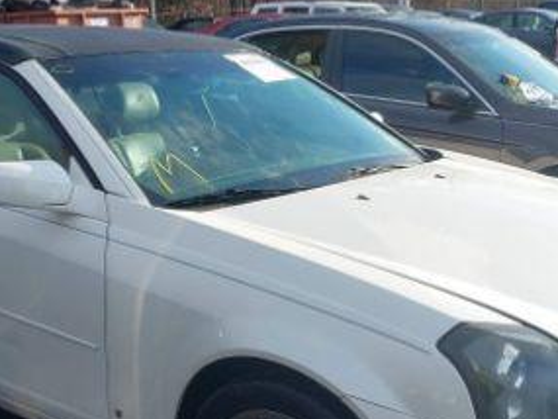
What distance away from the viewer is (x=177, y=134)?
370 cm

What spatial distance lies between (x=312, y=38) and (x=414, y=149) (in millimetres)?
3376

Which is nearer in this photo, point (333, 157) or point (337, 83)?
point (333, 157)

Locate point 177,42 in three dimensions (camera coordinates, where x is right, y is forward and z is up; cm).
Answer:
(-42, 430, 68)

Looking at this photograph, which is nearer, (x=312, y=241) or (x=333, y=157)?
(x=312, y=241)

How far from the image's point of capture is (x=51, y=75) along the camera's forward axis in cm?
369

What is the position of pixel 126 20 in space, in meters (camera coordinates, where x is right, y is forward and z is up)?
(-2.41, 16.59, 2.96)

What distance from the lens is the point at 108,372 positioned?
329 cm

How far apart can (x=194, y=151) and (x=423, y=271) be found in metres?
1.08

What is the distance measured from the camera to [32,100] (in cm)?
366

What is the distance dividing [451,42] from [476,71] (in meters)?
0.34

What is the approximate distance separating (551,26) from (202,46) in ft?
70.8

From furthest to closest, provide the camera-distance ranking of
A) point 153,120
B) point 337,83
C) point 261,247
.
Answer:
point 337,83
point 153,120
point 261,247

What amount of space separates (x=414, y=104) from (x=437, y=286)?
170 inches

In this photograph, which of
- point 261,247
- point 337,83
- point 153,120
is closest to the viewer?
point 261,247

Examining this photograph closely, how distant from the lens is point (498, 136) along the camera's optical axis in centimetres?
664

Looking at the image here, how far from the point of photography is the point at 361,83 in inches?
289

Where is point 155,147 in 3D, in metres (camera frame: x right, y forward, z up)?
(-0.43, 3.59, 0.21)

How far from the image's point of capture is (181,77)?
4005mm

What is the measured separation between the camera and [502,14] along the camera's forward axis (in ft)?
84.5

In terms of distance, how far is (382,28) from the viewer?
7312 millimetres

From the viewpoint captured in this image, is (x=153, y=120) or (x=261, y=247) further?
(x=153, y=120)

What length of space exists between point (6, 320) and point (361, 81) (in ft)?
13.9
